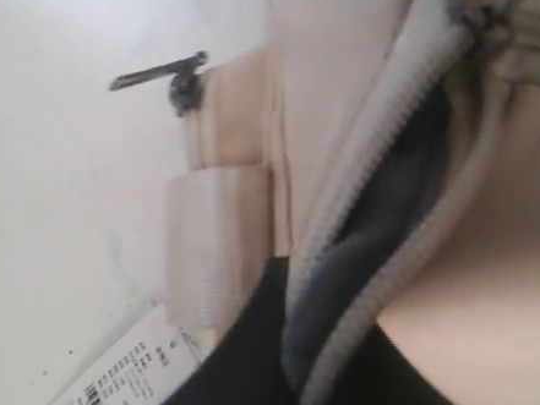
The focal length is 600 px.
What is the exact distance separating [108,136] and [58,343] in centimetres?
14.1

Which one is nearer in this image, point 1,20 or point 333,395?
point 333,395

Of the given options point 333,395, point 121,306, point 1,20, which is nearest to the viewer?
point 333,395

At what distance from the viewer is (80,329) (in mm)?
408

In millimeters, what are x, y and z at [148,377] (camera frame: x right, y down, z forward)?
(-71, 102, 374)

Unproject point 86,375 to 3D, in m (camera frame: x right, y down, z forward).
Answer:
(-0.114, 0.107, 0.398)

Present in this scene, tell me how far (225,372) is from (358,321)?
2.2cm

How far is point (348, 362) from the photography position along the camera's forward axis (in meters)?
0.08

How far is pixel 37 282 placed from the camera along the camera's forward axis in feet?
1.43

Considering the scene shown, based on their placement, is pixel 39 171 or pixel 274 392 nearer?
pixel 274 392

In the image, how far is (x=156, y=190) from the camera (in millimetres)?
400

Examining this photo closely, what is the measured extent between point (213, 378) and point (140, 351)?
1.041 feet

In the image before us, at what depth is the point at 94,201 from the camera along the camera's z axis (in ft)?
1.39

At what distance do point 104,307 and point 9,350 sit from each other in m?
0.09

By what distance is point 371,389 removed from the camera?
76mm

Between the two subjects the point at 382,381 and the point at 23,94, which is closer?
the point at 382,381

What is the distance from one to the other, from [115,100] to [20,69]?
116mm

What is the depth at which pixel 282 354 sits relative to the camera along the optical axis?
8.4 centimetres

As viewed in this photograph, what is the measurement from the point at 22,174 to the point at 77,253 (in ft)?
0.30

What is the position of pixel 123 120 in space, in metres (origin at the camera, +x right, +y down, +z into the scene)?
(-0.103, -0.058, 0.427)

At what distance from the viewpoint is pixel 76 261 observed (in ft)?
1.39

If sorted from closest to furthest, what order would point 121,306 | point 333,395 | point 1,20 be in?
point 333,395, point 121,306, point 1,20

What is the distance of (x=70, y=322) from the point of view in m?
0.41
